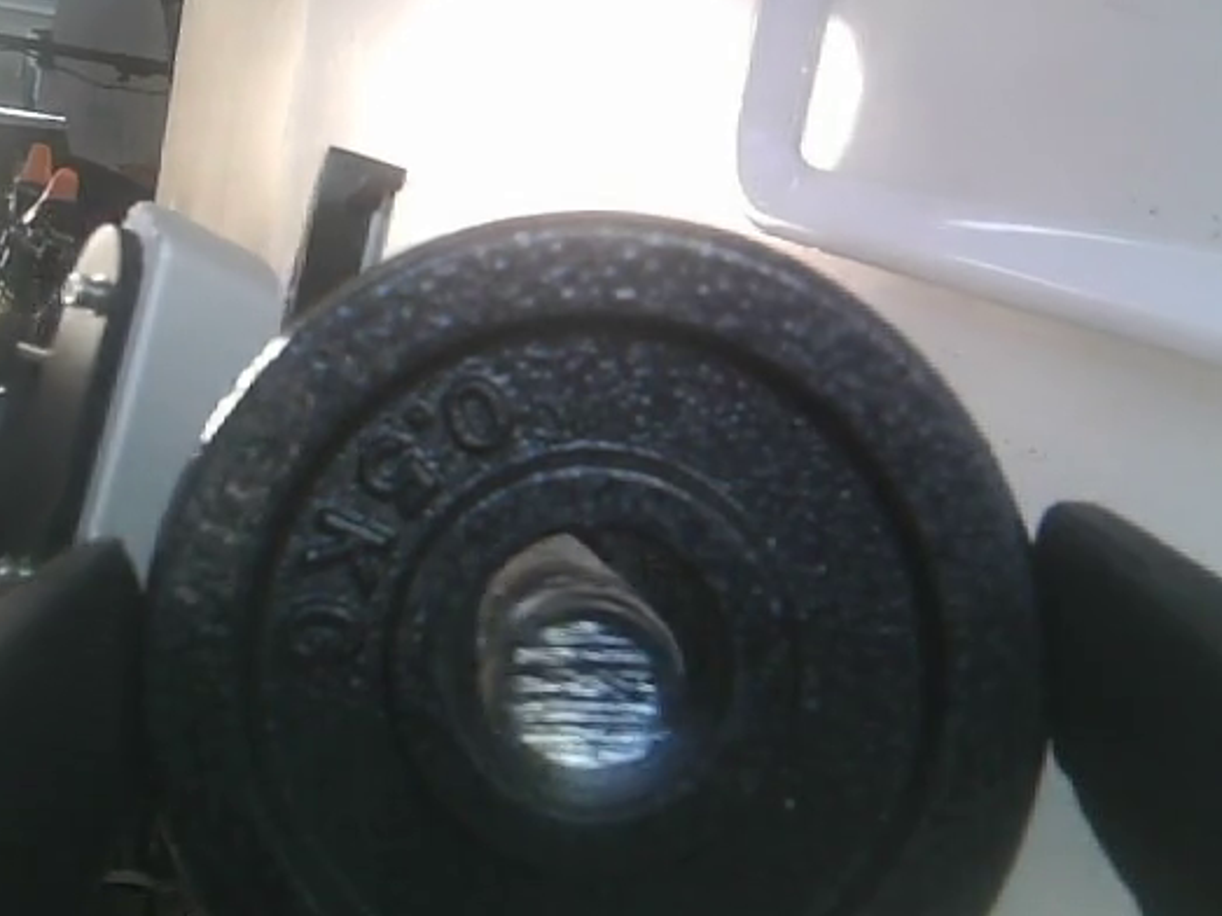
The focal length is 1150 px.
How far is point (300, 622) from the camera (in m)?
0.10
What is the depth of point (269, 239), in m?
1.04
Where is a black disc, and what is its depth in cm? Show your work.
Location: (646, 391)
Edges: (153, 586), (1029, 586)
Size in the image = 1029 - 153 = 876 px
Real size ≈ 7.3 cm
Distance = focal length × real size / size in the image = 1150 × 7.3 / 876 = 9.6 cm
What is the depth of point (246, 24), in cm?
140.3
